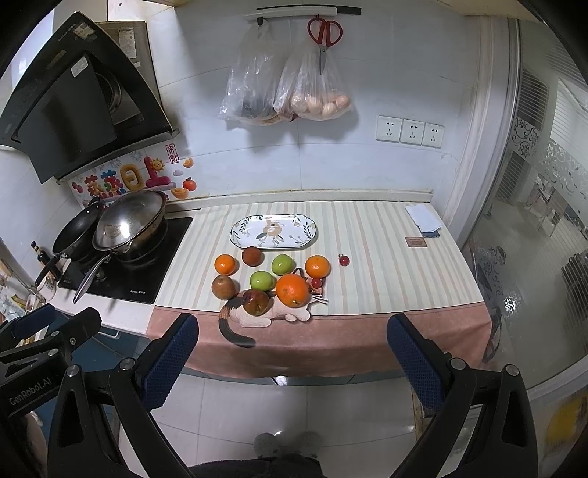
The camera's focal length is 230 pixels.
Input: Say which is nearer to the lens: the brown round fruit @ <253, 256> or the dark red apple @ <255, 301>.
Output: Of the brown round fruit @ <253, 256> and the dark red apple @ <255, 301>, the camera is closer to the dark red apple.
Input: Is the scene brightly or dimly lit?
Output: The scene is brightly lit.
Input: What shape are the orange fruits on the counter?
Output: The orange fruits are round.
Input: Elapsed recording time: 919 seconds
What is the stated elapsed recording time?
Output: 919 seconds
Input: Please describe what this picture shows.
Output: The picture shows a kitchen counter with assorted fruit and a plate on a striped cloth, a cooktop with pans to the left, and black robot arms in the foreground.
